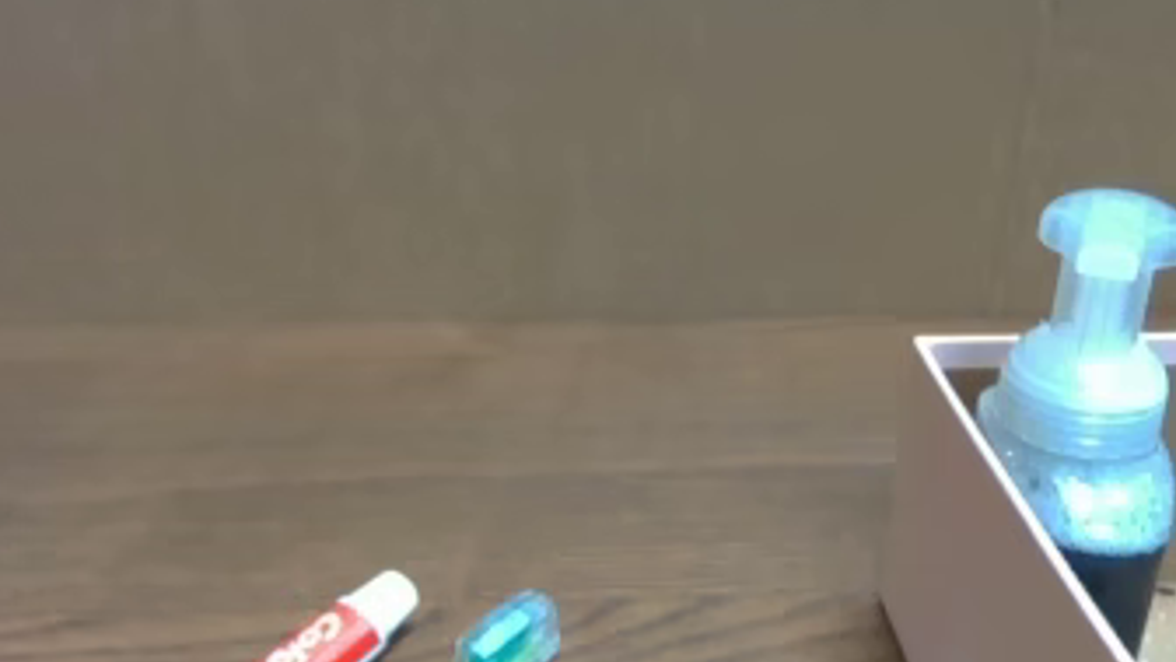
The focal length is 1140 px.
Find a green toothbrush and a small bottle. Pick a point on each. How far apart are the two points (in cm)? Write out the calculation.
Green toothbrush: at (505, 646), depth ≈ 35.1 cm
Small bottle: at (1072, 404), depth ≈ 27.7 cm
Gap in the image plane ≈ 16.9 cm
Depth gap = 35.1 - 27.7 = 7.4 cm
Straight-line distance = √(gap in the image plane² + depth gap²) = √(16.9² + 7.4²) = 18.4 cm
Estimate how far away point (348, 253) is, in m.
0.586
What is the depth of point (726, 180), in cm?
58.7
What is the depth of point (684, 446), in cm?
50.2
